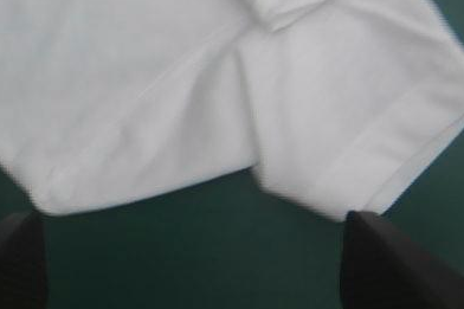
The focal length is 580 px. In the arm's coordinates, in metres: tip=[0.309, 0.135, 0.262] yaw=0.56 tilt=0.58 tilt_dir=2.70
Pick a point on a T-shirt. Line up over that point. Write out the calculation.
T-shirt: at (145, 20)
Going straight down, the gripper lands at: (301, 208)
Offset right in the image ~ -0.085 m
Offset up in the image ~ 0.100 m
Image right, in the arm's axes = (cos(yaw), sin(yaw)) = (cos(0.56), sin(0.56)) = (0.847, 0.531)
Image up, in the arm's axes = (-sin(yaw), cos(yaw)) = (-0.531, 0.847)
Move = offset right * image right + offset up * image up = -0.085 * (0.847, 0.531) + 0.100 * (-0.531, 0.847) = (-0.125, 0.040) m
Target = tip + move = (0.309, 0.135) + (-0.125, 0.040) = (0.184, 0.175) m
Distance to move = sqrt((-0.125)**2 + 0.040**2) = 0.131 m
Lined up before moving (within 0.02 m)? 0.131 >= 0.02, so no
